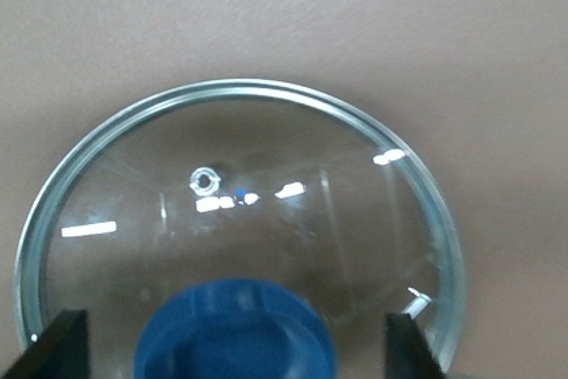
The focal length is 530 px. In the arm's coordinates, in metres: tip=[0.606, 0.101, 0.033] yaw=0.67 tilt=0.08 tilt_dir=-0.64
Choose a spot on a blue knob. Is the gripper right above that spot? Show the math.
Blue knob: at (235, 356)
Where the gripper would land: (238, 324)
Error right in the picture ≈ -0.001 m
Error up in the picture ≈ -0.006 m
Picture right, in the arm's axes = (cos(yaw), sin(yaw)) = (cos(0.67), sin(0.67)) = (0.784, 0.621)
Picture up, in the arm's axes = (-sin(yaw), cos(yaw)) = (-0.621, 0.784)
Move = error right × picture right + error up × picture up = -0.001 × (0.784, 0.621) + (-0.006) × (-0.621, 0.784) = (0.003, -0.005) m
Goal = tip + move = (0.606, 0.101) + (0.003, -0.005) = (0.609, 0.096) m
Distance to move = √(0.003² + (-0.005)²) = 0.006 m
Lined up (within 0.02 m)? 0.006 < 0.02, so yes
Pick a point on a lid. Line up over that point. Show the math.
Lid: at (272, 181)
Where the gripper would land: (238, 324)
Error right in the picture ≈ 0.012 m
Error up in the picture ≈ 0.033 m
Picture right, in the arm's axes = (cos(yaw), sin(yaw)) = (cos(0.67), sin(0.67)) = (0.784, 0.621)
Picture up, in the arm's axes = (-sin(yaw), cos(yaw)) = (-0.621, 0.784)
Move = error right × picture right + error up × picture up = 0.012 × (0.784, 0.621) + 0.033 × (-0.621, 0.784) = (-0.011, 0.033) m
Goal = tip + move = (0.606, 0.101) + (-0.011, 0.033) = (0.595, 0.134) m
Distance to move = √((-0.011)² + 0.033²) = 0.035 m
Lined up before moving (within 0.02 m)? 0.035 ≥ 0.02, so no
